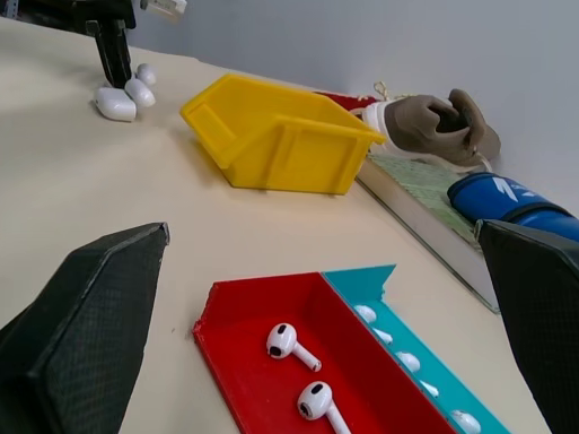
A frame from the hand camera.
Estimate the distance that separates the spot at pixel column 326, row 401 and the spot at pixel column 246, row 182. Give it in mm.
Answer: 241 mm.
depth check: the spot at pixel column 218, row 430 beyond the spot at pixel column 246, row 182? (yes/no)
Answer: No.
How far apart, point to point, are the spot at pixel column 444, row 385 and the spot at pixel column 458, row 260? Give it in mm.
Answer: 187 mm.
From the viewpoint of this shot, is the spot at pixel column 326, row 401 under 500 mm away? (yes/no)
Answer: Yes.
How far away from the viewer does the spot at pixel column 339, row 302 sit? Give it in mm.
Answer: 268 mm.
